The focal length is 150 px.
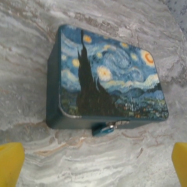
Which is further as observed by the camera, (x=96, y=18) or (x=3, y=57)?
(x=96, y=18)

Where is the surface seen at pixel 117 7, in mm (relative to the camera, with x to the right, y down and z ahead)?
(67, -245, 432)

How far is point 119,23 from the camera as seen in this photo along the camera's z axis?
0.405m

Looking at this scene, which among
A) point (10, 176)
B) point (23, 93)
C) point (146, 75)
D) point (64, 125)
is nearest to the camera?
point (10, 176)

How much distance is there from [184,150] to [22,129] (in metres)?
0.185

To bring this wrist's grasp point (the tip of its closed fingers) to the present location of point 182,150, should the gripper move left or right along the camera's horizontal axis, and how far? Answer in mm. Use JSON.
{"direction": "right", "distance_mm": 46}

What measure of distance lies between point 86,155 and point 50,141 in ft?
0.188

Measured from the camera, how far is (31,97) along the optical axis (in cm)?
22.0

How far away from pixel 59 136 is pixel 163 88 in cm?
28.9

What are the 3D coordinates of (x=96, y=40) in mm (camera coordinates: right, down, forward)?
(4, -76, 219)

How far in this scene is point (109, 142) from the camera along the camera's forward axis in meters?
0.251

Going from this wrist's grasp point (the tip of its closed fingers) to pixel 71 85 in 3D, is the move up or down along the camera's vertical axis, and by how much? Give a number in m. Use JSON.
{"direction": "up", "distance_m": 0.044}

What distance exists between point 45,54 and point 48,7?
11.7 cm

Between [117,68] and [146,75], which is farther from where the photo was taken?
[146,75]

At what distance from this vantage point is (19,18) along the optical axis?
26.3 centimetres

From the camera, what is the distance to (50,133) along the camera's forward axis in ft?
0.700

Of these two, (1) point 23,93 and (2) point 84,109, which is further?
(1) point 23,93

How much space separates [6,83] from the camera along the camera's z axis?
21.2 centimetres

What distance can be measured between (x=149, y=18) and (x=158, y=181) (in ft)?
1.570

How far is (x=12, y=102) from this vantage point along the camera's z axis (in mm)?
206

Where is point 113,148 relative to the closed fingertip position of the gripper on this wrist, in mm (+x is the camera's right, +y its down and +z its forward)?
(31, 56, 158)

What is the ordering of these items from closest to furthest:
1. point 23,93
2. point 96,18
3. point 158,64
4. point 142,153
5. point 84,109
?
1. point 84,109
2. point 23,93
3. point 142,153
4. point 96,18
5. point 158,64

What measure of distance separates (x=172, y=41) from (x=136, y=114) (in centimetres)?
43.6

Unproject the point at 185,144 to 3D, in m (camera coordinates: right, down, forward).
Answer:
(0.051, 0.028, 0.082)

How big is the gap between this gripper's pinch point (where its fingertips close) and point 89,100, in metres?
0.087

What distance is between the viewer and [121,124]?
0.212 meters

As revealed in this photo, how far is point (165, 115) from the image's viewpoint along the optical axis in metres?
0.229
